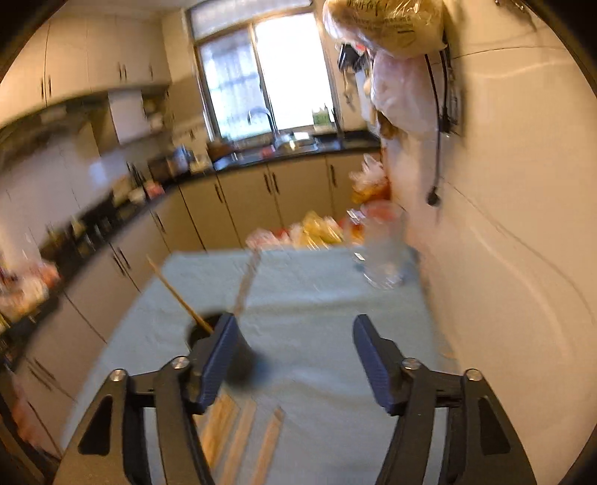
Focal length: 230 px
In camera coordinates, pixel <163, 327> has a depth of 43.4 centimeters.
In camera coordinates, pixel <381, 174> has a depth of 105.4 centimeters.
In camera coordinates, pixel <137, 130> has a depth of 125.6 centimeters.
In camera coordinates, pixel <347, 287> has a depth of 44.5 centimeters.
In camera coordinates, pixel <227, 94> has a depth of 163.8 centimeters.
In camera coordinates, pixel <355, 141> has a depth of 136.1 centimeters.
